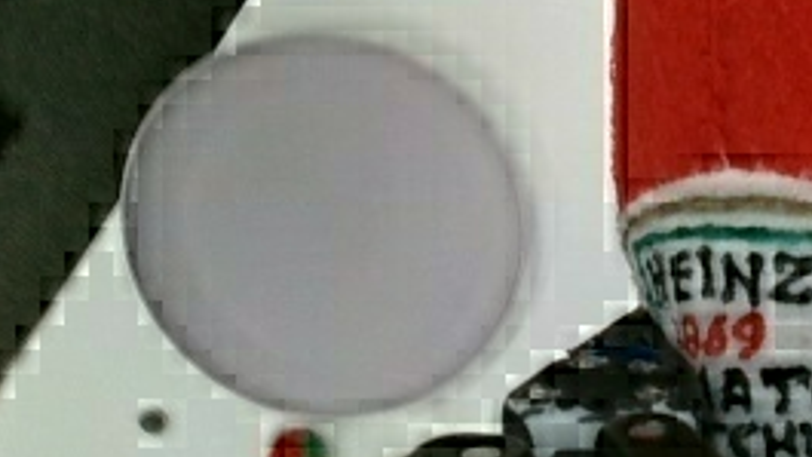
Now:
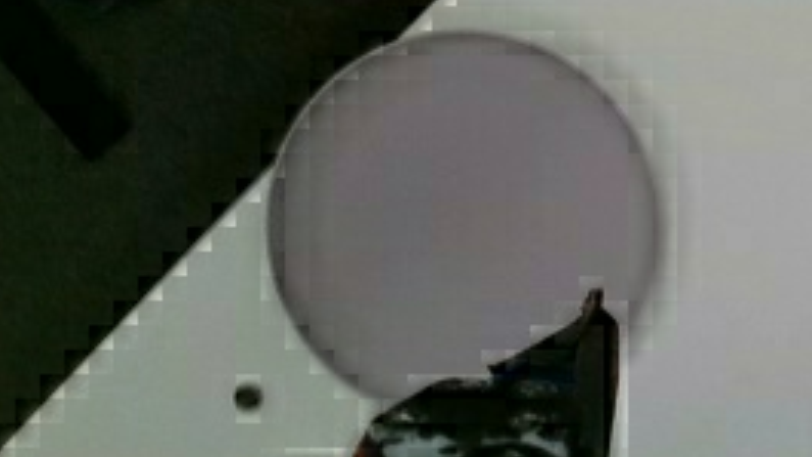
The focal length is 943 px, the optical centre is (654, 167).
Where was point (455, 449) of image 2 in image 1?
on the gripper
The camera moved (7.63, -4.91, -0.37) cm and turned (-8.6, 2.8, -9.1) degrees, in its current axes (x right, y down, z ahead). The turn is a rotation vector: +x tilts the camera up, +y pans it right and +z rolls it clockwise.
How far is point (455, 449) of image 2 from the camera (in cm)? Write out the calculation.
Match in image 1: it moves with the camera, so can't triangulate
Depth by eye ~ 10.8 cm
